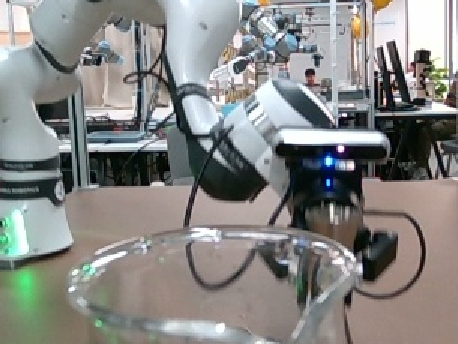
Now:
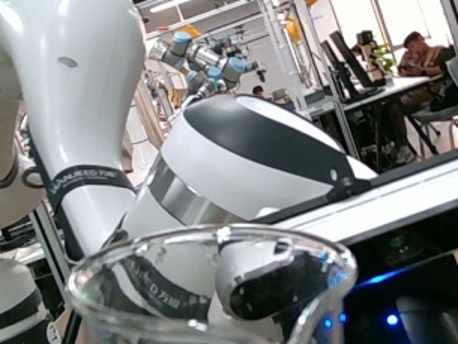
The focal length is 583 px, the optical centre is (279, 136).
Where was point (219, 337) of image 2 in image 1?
moved
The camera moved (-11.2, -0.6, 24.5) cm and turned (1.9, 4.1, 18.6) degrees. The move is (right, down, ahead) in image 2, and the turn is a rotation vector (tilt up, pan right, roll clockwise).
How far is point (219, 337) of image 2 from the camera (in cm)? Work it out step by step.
Match in image 1: it moved, so can't triangulate
Estimated depth ≈ 9.9 cm
